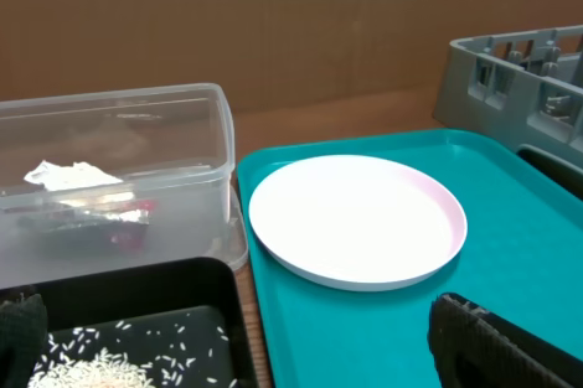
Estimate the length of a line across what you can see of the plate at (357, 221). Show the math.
Actual size ≈ 18.2 cm
Edge pixels: (249, 223), (465, 223)
Apparent size = 465 - 249 = 216 px
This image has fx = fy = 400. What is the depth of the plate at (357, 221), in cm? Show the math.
Distance from the camera = focal length × actual size / apparent size = 400 × 18.2 / 216 = 33.7 cm
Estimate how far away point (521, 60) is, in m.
0.56
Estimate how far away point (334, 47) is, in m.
0.61
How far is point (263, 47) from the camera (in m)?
0.59
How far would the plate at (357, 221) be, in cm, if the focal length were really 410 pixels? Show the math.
Distance from the camera = focal length × actual size / apparent size = 410 × 18.2 / 216 = 34.5 cm
